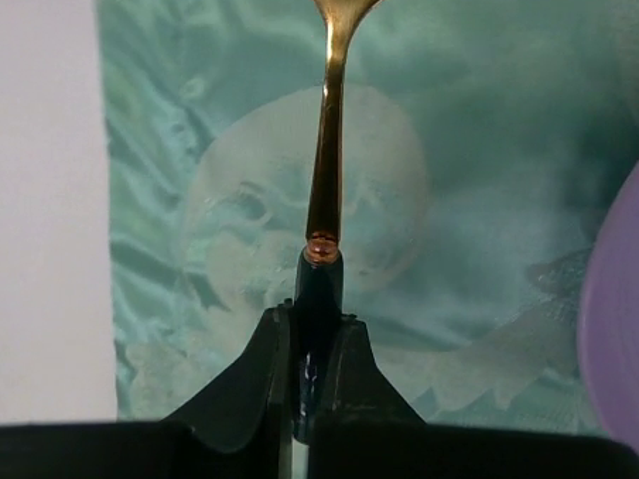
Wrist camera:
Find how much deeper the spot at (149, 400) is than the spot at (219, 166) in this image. Approx. 65 mm.
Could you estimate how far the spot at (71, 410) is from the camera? Approx. 295 mm.
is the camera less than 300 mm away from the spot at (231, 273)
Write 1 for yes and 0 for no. 1
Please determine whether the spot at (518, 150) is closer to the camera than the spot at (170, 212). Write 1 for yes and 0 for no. 1
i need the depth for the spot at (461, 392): Approx. 210 mm.
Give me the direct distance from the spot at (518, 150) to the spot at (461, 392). Approx. 97 mm.
